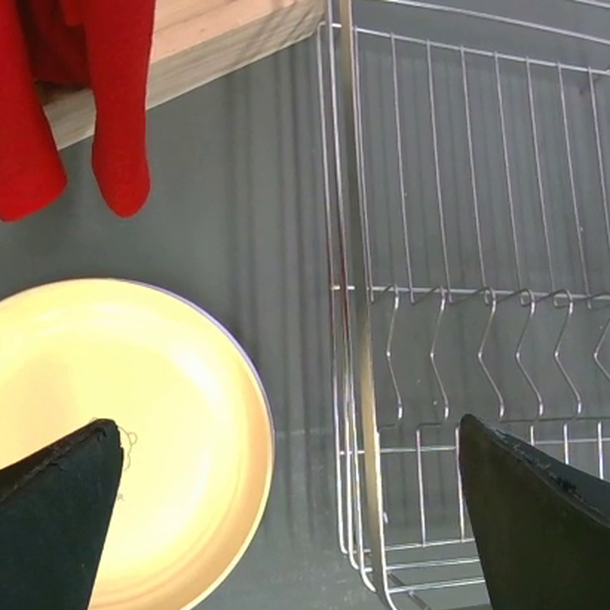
<question>What direction, left or right, puts the gripper in line with the dish rack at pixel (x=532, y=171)?
A: left B: right</question>
<answer>B: right</answer>
<question>what is distance of the red garment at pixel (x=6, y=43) to the camera
A: 7.1 inches B: 21.5 inches C: 12.4 inches</question>
<answer>A: 7.1 inches</answer>
<question>How much approach distance remains between the fingertips and the orange-tan plate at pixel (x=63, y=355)?
A: 10.7 inches B: 5.5 inches C: 2.8 inches D: 1.4 inches</question>
<answer>B: 5.5 inches</answer>
